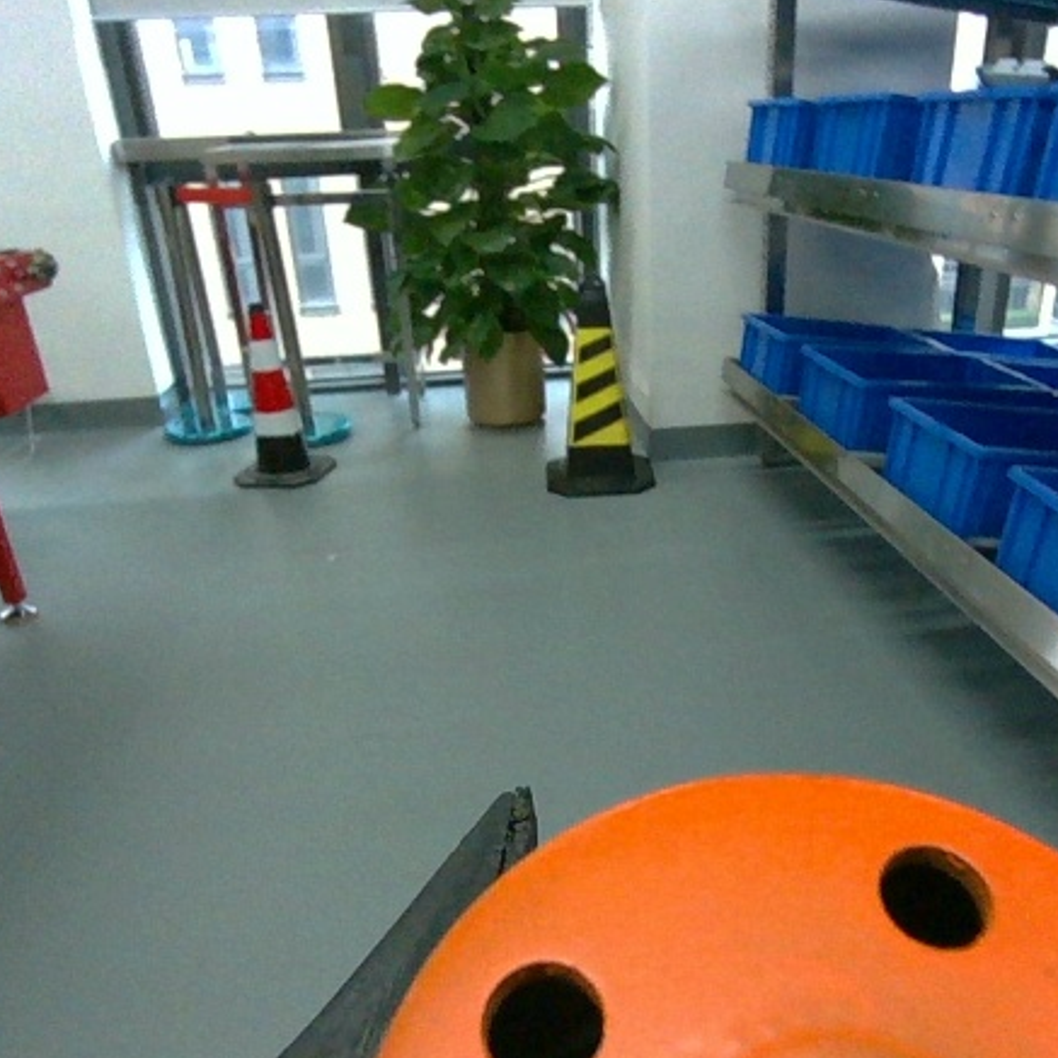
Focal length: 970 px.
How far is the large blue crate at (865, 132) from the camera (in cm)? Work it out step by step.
Actual size ≈ 16.2 cm
Edges: (865, 95), (865, 175)
Size in the image = 175 − 95 = 80 px
Depth = focal length × actual size / size in the image = 970 × 16.2 / 80 = 196.4 cm
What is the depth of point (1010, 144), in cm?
152.0
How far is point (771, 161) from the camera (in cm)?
254.5
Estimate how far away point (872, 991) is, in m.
0.077
